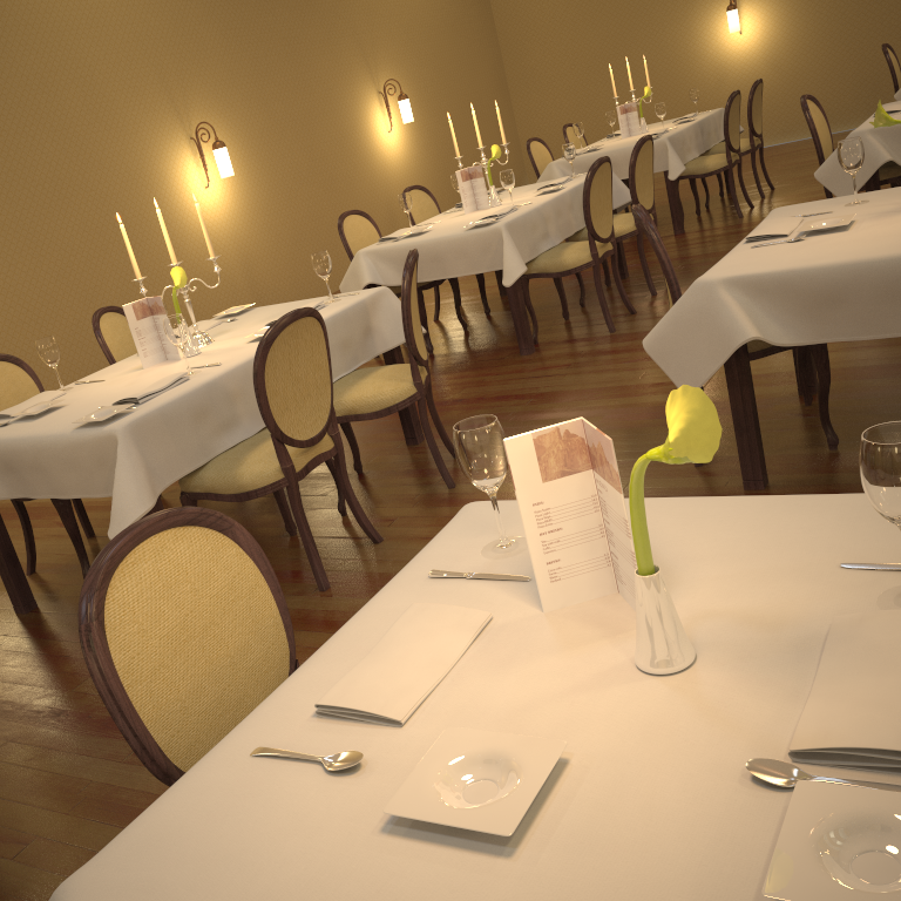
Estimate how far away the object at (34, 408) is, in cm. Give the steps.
Opposite edges: (14, 415), (58, 399)
Physical size ≈ 17.8 cm
Size in the image = sqrt((58 - 14)^2 + (415 - 399)^2) = 47 px
Focal length ≈ 1040 px
Depth = focal length * physical size / size in the image = 1040 * 17.8 / 47 = 393.9 cm
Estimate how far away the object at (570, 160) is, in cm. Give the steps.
Opposite edges: (569, 141), (572, 178)
Physical size ≈ 24.8 cm
Size in the image = sqrt((572 - 569)^2 + (178 - 141)^2) = 37 px
Depth = focal length * physical size / size in the image = 1040 * 24.8 / 37 = 697.1 cm
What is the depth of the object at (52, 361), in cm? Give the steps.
Opposite edges: (43, 338), (63, 389)
Physical size ≈ 22.7 cm
Size in the image = sqrt((63 - 43)^2 + (389 - 338)^2) = 55 px
Depth = focal length * physical size / size in the image = 1040 * 22.7 / 55 = 429.2 cm
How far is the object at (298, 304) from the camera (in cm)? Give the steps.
Opposite edges: (263, 325), (329, 301)
Physical size ≈ 31.0 cm
Size in the image = sqrt((329 - 263)^2 + (325 - 301)^2) = 70 px
Depth = focal length * physical size / size in the image = 1040 * 31.0 / 70 = 460.6 cm
